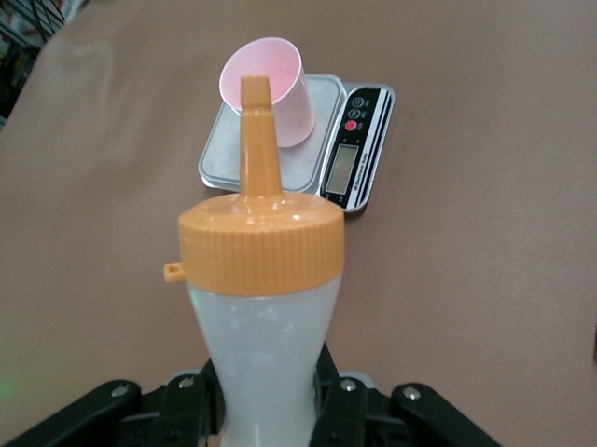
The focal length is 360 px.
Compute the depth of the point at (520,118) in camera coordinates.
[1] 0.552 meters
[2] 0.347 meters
2
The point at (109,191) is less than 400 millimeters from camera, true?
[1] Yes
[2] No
2
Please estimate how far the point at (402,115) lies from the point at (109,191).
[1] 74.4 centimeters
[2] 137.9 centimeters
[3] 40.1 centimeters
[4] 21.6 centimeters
3
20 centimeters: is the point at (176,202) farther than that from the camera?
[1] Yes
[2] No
1
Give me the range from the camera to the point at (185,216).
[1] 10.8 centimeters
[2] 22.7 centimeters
1
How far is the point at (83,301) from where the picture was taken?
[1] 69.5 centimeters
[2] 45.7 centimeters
2
